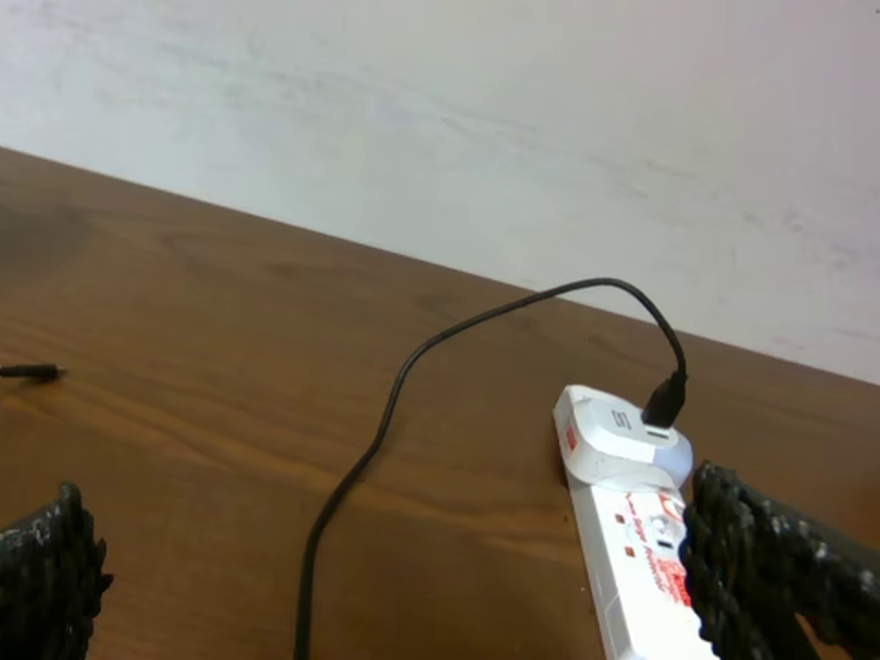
Is the socket located at [644, 569] positioned to the left or right of the gripper in this frame? Answer in a sentence.
To line up with the socket located at [644, 569], the gripper must shift right.
What vertical correction in the tool frame aligns the tool tip with the socket located at [644, 569]? Roughly is fine. Answer in a sentence.
For the arm to point straight at the socket located at [644, 569], its up/down shift in the gripper's own frame is 154mm down.
